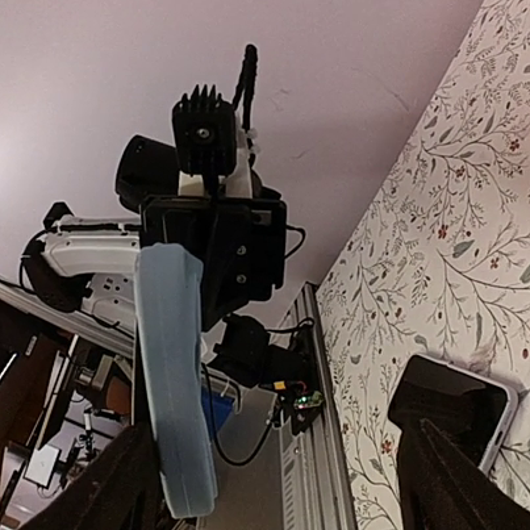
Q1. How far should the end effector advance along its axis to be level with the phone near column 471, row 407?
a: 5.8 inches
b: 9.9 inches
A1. a: 5.8 inches

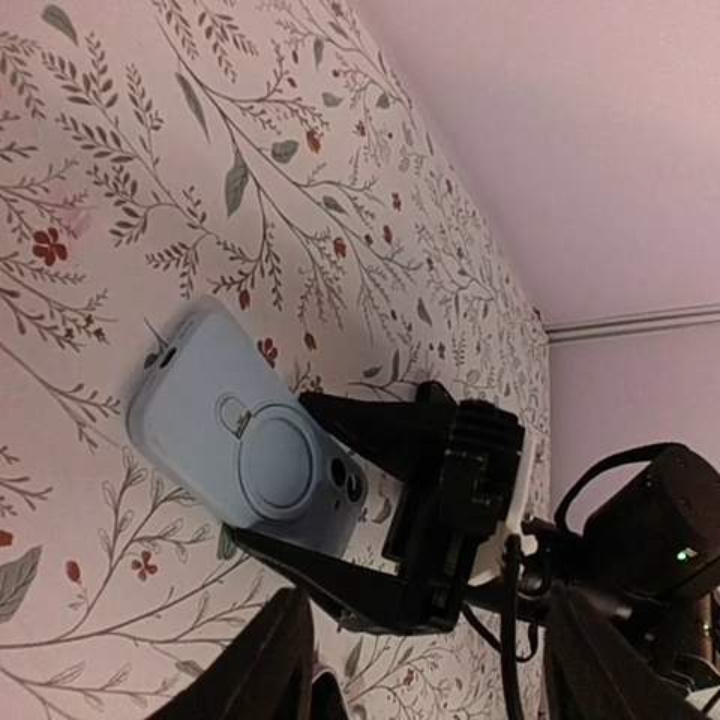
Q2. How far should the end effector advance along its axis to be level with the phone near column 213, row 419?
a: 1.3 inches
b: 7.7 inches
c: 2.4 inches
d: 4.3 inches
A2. d: 4.3 inches

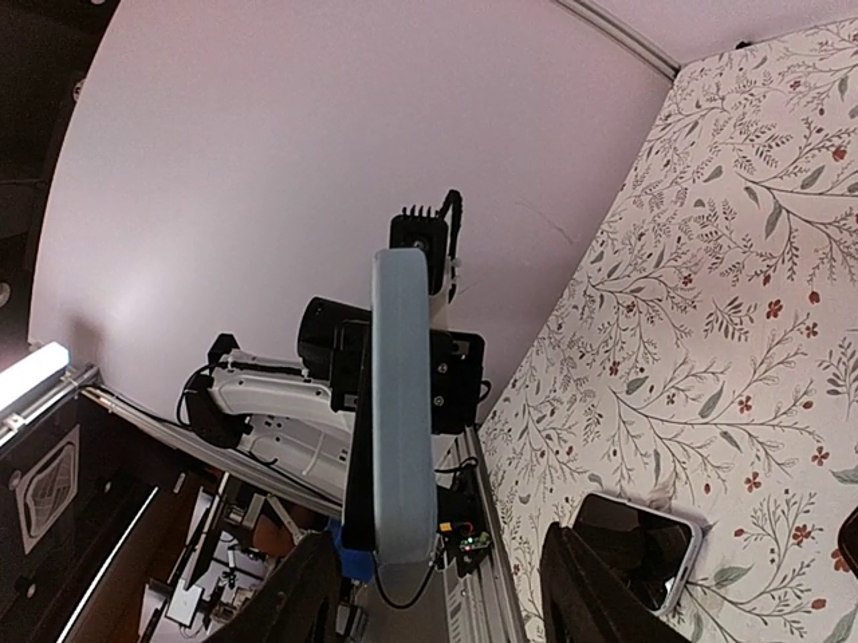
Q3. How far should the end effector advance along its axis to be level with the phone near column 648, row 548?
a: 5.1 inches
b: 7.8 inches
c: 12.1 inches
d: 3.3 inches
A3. a: 5.1 inches

